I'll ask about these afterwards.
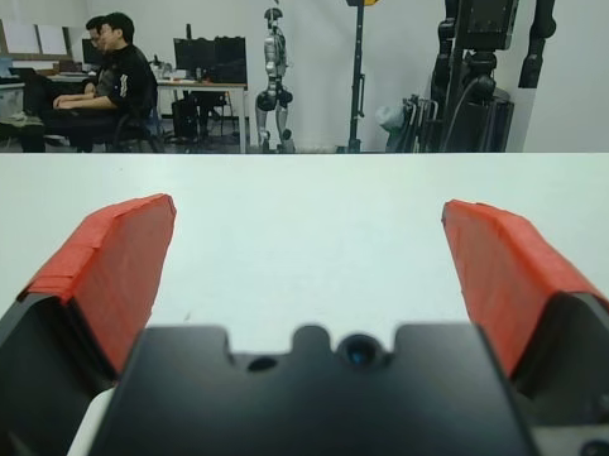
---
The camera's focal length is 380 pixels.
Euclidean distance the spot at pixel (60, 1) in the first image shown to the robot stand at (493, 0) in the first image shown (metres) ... 3.96
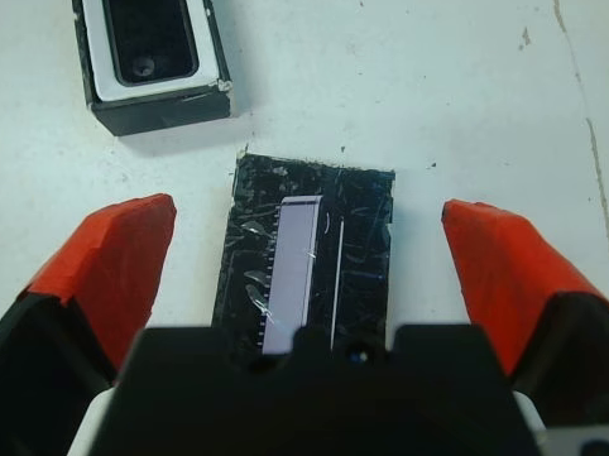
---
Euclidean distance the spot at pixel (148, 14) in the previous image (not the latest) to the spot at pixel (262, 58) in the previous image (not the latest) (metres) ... 1.45
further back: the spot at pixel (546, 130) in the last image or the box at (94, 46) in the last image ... spot at pixel (546, 130) in the last image
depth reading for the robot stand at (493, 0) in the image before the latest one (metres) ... 1.88
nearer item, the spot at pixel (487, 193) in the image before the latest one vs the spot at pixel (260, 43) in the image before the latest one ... spot at pixel (487, 193) in the image before the latest one
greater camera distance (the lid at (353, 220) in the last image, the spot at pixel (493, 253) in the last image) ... lid at (353, 220) in the last image
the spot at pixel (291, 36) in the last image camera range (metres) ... 0.17
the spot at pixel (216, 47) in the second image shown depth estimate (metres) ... 0.15
